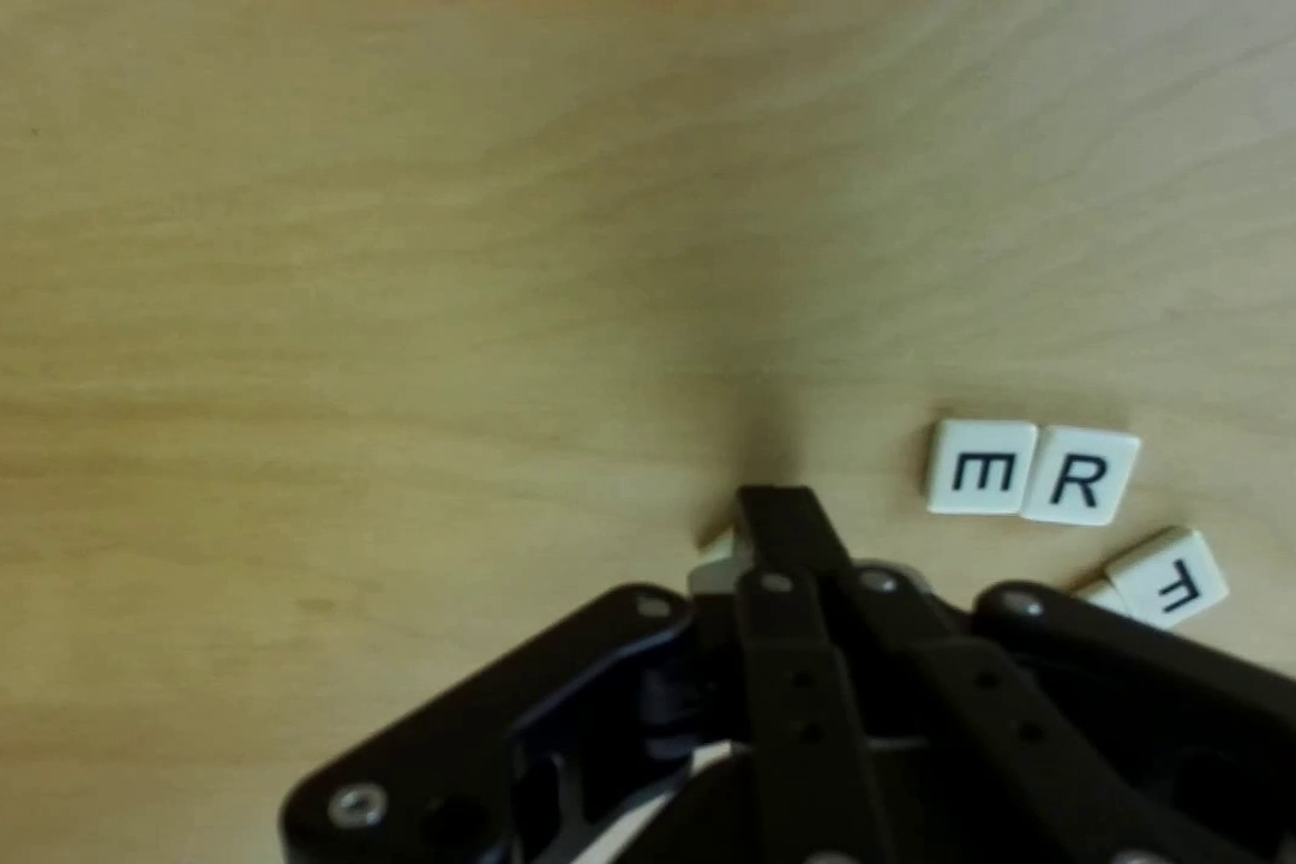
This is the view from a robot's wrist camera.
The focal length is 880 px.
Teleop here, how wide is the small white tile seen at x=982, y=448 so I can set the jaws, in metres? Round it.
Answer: 0.02 meters
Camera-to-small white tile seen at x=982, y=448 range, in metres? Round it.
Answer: 0.17 meters
